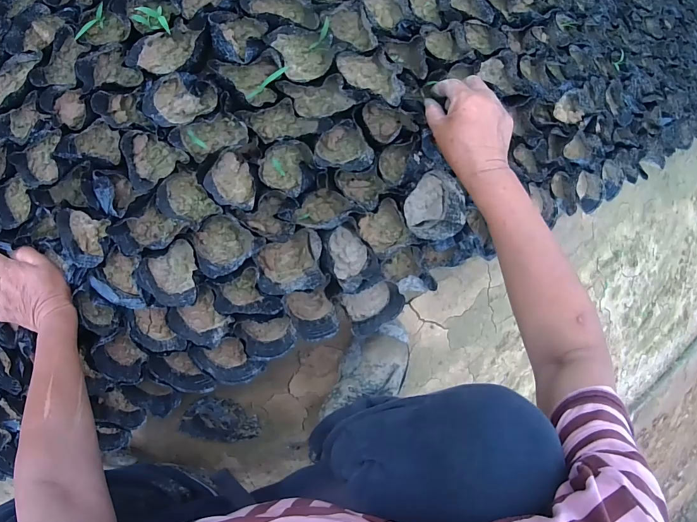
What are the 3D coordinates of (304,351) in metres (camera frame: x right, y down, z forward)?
(-0.063, 0.129, 0.542)

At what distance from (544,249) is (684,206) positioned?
84.9 centimetres

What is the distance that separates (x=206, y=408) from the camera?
50.4 cm

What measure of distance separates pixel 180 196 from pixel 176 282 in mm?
101

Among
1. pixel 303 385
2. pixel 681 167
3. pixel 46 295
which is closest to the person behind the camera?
pixel 46 295

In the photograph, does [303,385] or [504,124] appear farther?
[303,385]

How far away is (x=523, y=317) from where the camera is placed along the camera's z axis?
359 mm

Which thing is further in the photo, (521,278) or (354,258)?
(354,258)

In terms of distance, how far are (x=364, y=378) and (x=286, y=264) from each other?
7.71 inches

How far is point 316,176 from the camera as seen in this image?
41.4 cm

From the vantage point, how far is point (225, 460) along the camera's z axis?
559 mm

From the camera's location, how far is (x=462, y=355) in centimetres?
63.1

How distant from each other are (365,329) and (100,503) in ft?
1.201

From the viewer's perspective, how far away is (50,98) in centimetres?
30.5

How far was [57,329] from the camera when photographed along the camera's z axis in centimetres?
31.8

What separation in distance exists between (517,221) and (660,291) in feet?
2.702

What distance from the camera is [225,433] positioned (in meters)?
0.540

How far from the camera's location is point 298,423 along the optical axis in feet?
1.893

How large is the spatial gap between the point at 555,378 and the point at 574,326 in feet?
0.168

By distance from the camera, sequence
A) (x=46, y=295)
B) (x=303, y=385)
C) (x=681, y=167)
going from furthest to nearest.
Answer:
(x=681, y=167) > (x=303, y=385) > (x=46, y=295)

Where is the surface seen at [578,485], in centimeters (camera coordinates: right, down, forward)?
(12.2, 11.5, 15.1)

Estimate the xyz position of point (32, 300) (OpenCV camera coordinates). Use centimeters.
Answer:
(-36.0, 3.7, 33.2)

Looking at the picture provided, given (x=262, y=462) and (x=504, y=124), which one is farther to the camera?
(x=262, y=462)
